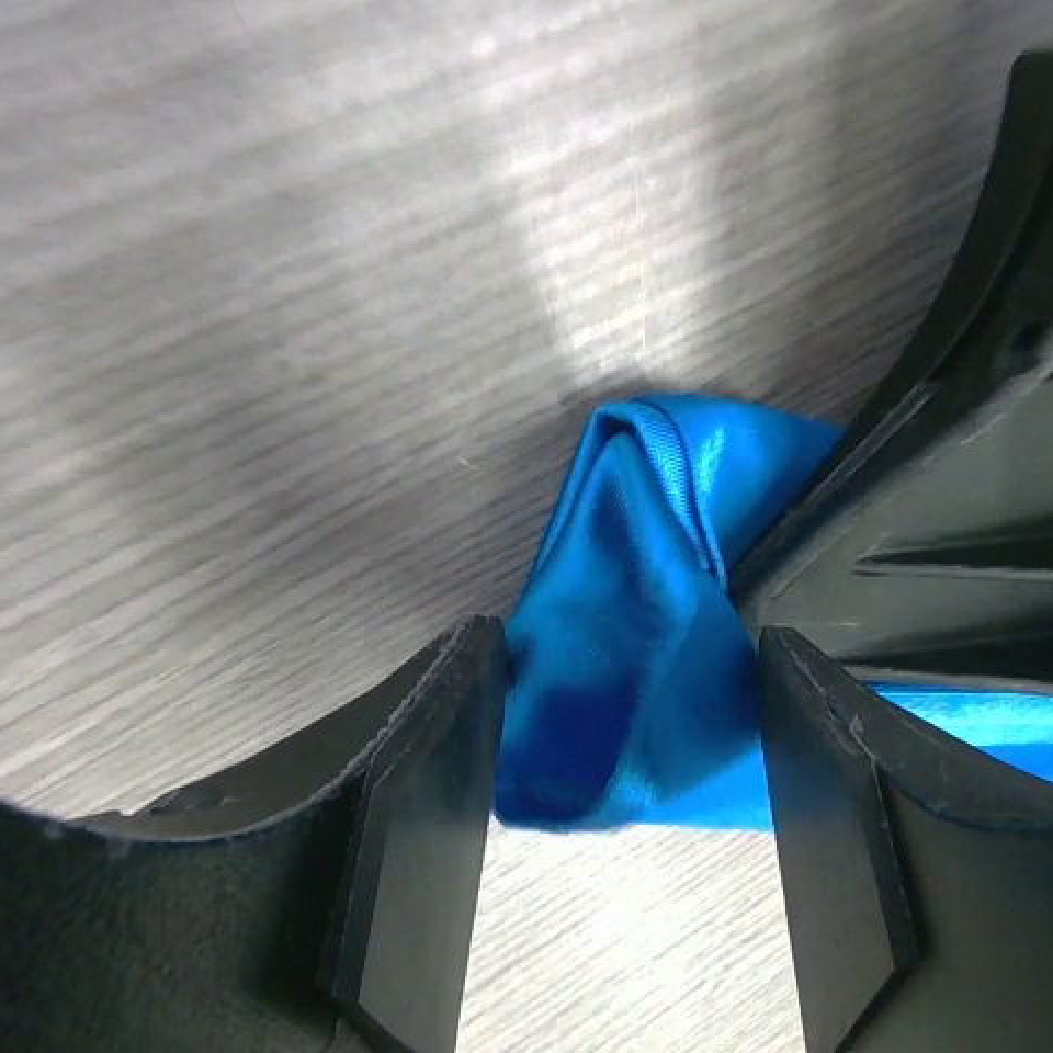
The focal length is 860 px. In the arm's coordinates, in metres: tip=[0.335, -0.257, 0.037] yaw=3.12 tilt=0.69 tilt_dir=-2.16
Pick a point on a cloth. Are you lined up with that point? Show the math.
Cloth: at (632, 678)
Where the gripper would land if it went straight down: (627, 636)
Gap right in the image ≈ -0.003 m
Gap up in the image ≈ -0.003 m
Image right, in the arm's axes = (cos(yaw), sin(yaw)) = (cos(3.12), sin(3.12)) = (-1.000, 0.022)
Image up, in the arm's axes = (-sin(yaw), cos(yaw)) = (-0.022, -1.000)
Move = gap right × image right + gap up × image up = -0.003 × (-1.000, 0.022) + (-0.003) × (-0.022, -1.000) = (0.003, 0.003) m
Target = tip + move = (0.335, -0.257) + (0.003, 0.003) = (0.338, -0.254) m
Distance to move = √(0.003² + 0.003²) = 0.004 m
Lined up (within 0.02 m)? 0.004 < 0.02, so yes
